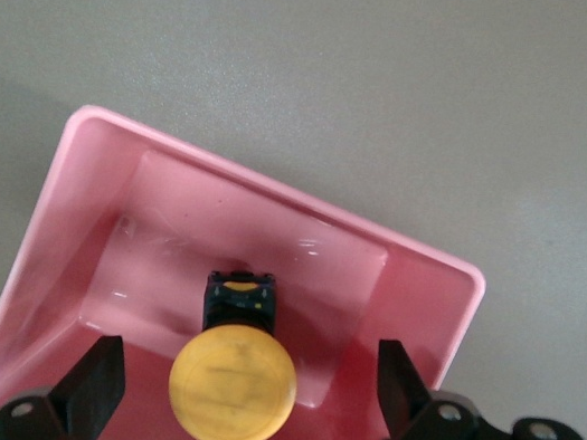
In terms of the image's left and right, which way does the pink tray at (57,203) go to reach the yellow button?
Right.
On the screen, which way vertically is the yellow button from the pink tray at (57,203)? Up or down?
Down.
